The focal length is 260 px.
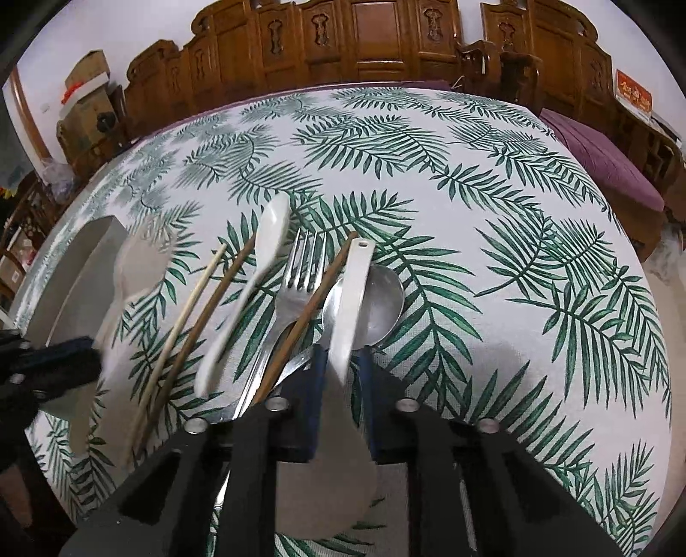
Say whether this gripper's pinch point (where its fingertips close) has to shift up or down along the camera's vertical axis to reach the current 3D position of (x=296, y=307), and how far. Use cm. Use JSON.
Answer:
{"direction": "up", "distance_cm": 2.5}

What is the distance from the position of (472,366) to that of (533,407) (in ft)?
0.151

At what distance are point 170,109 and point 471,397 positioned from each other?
1.899 metres

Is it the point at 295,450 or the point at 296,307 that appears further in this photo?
the point at 296,307

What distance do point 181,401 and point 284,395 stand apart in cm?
10.0

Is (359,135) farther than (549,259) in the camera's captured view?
Yes

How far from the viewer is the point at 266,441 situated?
0.203ft

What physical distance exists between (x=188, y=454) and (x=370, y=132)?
0.347 meters

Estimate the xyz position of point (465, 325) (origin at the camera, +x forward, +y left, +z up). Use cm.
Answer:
(13.9, -7.1, -2.1)

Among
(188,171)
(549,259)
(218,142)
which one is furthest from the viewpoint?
(218,142)

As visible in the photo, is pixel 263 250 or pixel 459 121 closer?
pixel 263 250

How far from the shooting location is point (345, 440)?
108mm

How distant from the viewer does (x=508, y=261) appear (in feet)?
0.513

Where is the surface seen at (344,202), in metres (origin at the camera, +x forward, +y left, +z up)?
(0.212, -0.002, 0.072)

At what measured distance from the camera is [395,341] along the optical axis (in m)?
0.140

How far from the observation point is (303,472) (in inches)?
3.77

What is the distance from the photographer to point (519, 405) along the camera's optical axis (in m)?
0.107

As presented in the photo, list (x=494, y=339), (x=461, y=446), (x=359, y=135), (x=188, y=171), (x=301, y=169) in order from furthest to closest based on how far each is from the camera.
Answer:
1. (x=188, y=171)
2. (x=359, y=135)
3. (x=301, y=169)
4. (x=494, y=339)
5. (x=461, y=446)

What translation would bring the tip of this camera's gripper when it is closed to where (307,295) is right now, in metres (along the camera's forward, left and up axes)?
(0.034, 0.022, 0.032)

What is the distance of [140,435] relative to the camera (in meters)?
0.119

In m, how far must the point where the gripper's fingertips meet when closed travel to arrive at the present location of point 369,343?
0.017

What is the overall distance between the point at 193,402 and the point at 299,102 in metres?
0.523

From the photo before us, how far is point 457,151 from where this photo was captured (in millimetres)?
245

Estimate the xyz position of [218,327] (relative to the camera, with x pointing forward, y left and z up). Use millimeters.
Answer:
(161, 82, -25)

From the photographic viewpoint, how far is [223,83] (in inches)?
37.98

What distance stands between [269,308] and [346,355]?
0.219 ft

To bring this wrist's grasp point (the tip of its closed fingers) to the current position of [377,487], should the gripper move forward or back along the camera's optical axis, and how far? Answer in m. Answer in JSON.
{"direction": "back", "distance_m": 0.031}
